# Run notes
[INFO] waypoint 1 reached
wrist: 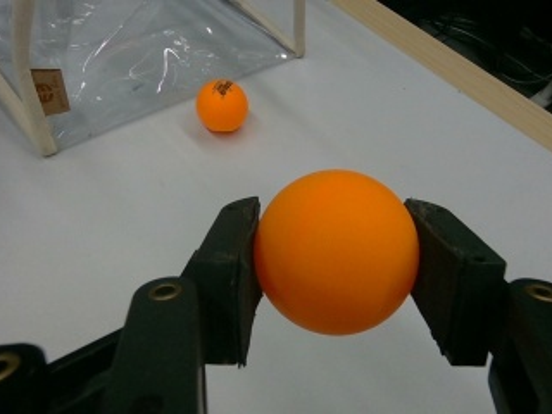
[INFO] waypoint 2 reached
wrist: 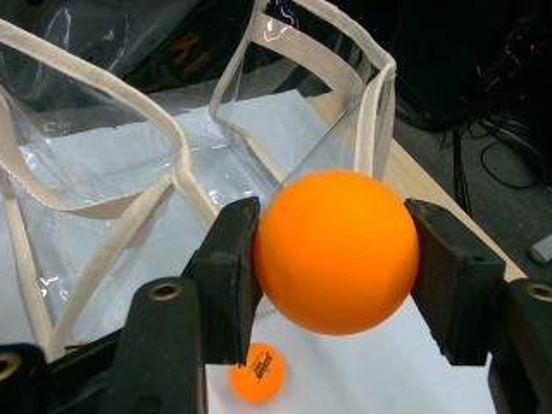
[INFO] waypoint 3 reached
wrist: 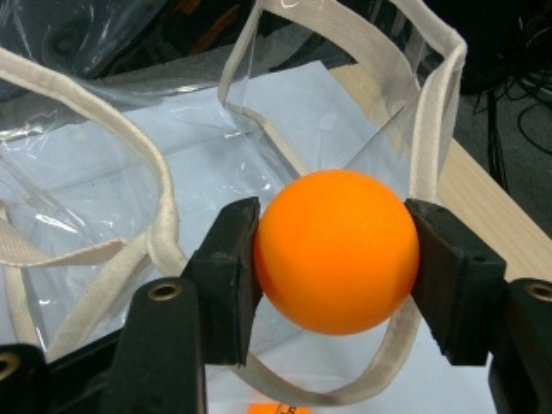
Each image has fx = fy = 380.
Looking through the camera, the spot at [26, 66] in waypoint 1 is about 24.8cm away.
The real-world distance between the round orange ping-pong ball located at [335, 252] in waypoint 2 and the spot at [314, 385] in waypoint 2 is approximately 25.2cm.
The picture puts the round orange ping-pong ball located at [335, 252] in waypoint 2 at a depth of 7.7cm.
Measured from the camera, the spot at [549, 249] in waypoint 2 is 120.6cm away.
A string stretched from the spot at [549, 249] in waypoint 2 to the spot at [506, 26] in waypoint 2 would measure 85.3cm.
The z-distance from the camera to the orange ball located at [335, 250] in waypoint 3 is 7.7cm.
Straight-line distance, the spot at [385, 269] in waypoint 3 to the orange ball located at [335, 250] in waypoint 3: 1.1cm.
